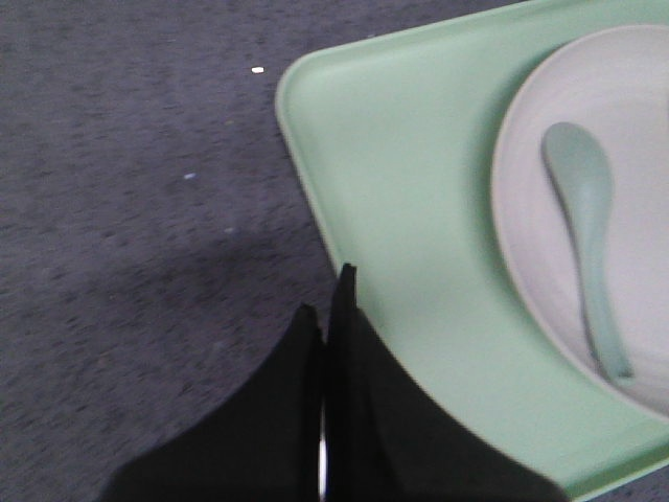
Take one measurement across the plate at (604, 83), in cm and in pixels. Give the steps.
True span ≈ 17.7 cm
Opposite edges: (580, 39), (580, 368)
Apparent span = 368 - 39 = 329 px
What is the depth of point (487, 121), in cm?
29.9
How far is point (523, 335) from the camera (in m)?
0.277
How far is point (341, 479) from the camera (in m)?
0.084
